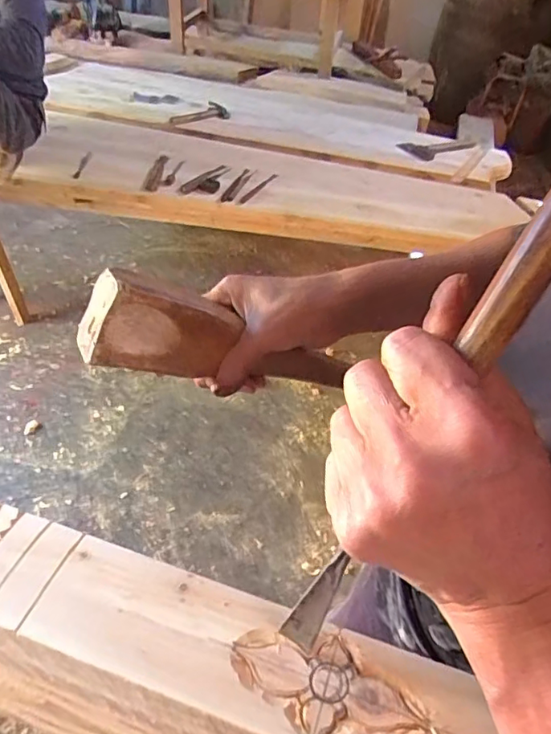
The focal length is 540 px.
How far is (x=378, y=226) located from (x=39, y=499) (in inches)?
53.60

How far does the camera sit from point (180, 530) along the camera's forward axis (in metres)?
1.533

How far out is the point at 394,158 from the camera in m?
2.361

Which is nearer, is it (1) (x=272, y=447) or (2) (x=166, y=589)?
(2) (x=166, y=589)

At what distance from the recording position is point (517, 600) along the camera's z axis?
21.7 cm

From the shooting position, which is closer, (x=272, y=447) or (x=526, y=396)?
(x=526, y=396)

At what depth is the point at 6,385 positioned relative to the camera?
184.8 centimetres

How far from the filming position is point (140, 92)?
2.509 metres

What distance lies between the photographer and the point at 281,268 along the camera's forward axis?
2794 mm

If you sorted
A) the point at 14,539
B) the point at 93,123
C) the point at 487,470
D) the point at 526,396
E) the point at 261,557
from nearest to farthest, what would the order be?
the point at 487,470
the point at 526,396
the point at 14,539
the point at 261,557
the point at 93,123

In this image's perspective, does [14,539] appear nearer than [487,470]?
No

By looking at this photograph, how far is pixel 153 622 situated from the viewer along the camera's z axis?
293 millimetres

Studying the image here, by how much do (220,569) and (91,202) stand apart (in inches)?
46.05

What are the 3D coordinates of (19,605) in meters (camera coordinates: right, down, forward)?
(-0.144, 0.134, 0.305)

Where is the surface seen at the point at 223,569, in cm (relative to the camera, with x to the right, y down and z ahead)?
(-13.9, 54.6, 145.9)

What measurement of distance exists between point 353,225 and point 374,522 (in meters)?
1.717

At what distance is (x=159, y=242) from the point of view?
2640mm

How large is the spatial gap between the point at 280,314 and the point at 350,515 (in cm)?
22.3

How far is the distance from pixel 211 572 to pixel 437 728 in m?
1.279

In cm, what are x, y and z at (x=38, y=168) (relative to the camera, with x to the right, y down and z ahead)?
(-76.9, -64.6, 176.2)

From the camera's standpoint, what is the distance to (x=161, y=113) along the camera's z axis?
2.348 metres

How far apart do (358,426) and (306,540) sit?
1413 mm

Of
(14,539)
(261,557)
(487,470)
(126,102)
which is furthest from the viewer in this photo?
(126,102)
